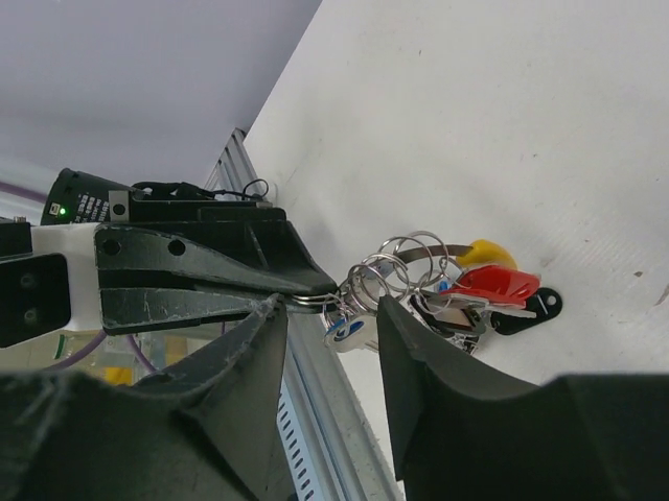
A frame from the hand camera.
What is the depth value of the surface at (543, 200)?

~287 mm

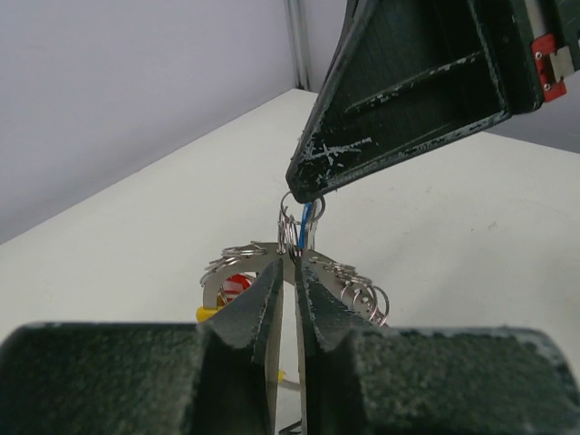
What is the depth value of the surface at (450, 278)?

~367 mm

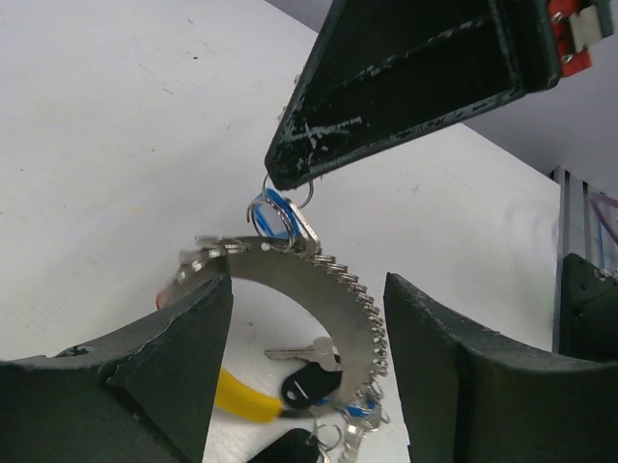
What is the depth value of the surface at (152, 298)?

~230 mm

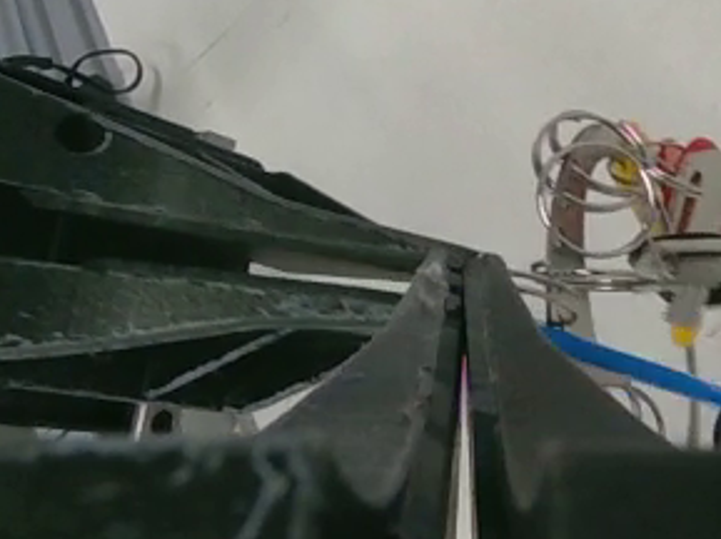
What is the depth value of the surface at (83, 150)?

~182 mm

